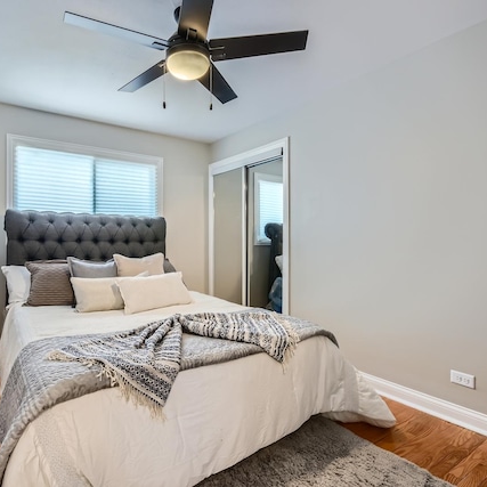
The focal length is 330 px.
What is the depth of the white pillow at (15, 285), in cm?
285.0
